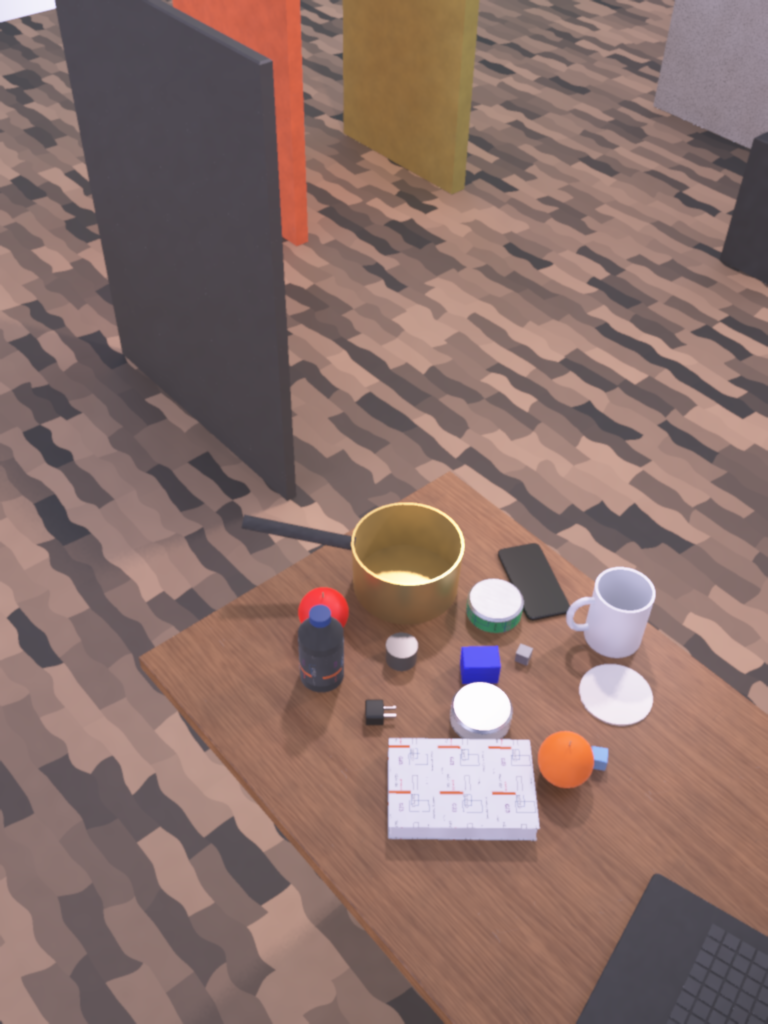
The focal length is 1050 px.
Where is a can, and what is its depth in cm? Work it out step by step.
Position in the image: (494, 606)
Opposite edges: (466, 606), (522, 606)
Apparent size = 522 - 466 = 56 px
Physical size ≈ 8.4 cm
Distance = focal length × physical size / apparent size = 1050 × 8.4 / 56 = 157.5 cm
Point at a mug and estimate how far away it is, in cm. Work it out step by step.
Position in the image: (613, 623)
Opposite edges: (588, 643), (648, 579)
Apparent size = √((648 - 588)² + (643 - 579)²) = 88 px
Physical size ≈ 13.1 cm
Distance = focal length × physical size / apparent size = 1050 × 13.1 / 88 = 156.3 cm
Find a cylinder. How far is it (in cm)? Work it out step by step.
Position in the image: (401, 651)
Opposite edges: (402, 633), (402, 670)
Apparent size = 670 - 633 = 37 px
Physical size ≈ 5.4 cm
Distance = focal length × physical size / apparent size = 1050 × 5.4 / 37 = 153.2 cm
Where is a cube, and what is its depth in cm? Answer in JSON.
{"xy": [523, 654], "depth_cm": 154.0}
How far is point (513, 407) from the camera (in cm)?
306.5
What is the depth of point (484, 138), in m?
4.27
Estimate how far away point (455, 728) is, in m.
1.46
